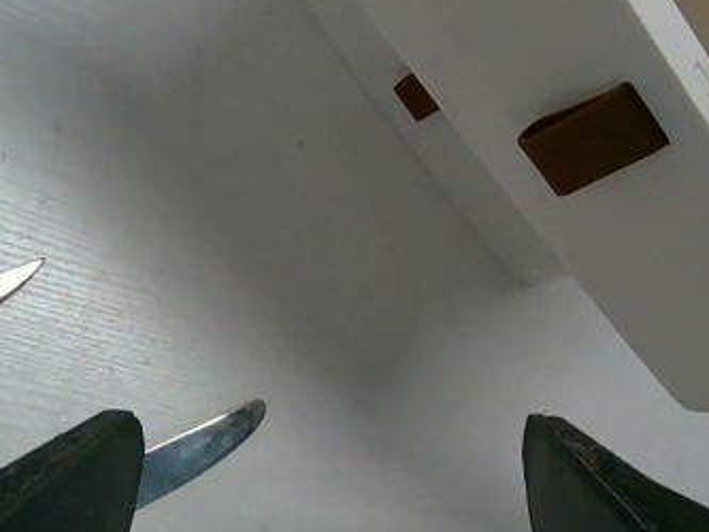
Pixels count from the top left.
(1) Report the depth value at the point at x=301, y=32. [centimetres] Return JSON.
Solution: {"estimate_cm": 42.0}
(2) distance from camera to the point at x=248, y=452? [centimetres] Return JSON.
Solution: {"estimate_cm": 36.7}
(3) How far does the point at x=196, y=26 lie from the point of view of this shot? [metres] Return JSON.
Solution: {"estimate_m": 0.388}
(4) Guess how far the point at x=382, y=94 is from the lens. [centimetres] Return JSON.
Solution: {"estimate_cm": 43.5}
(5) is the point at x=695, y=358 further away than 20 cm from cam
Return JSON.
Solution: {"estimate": true}
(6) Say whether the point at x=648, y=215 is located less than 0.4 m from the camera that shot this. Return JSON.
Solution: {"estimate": true}
